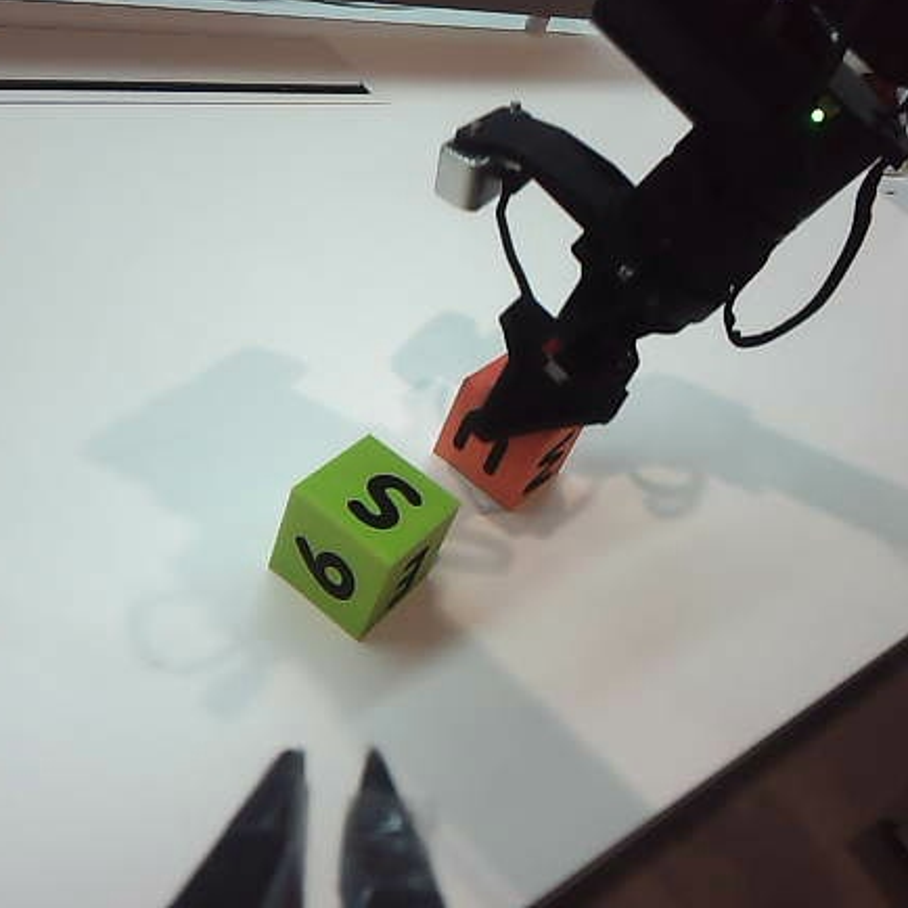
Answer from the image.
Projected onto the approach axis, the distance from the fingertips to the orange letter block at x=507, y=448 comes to 12.5 inches.
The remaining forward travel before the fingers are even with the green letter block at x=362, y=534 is 8.6 inches.
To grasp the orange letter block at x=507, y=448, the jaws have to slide right.
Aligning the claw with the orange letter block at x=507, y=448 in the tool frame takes 1.8 inches right and 6.1 inches down.
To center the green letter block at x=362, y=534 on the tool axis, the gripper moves 0.6 inches left and 5.2 inches down.
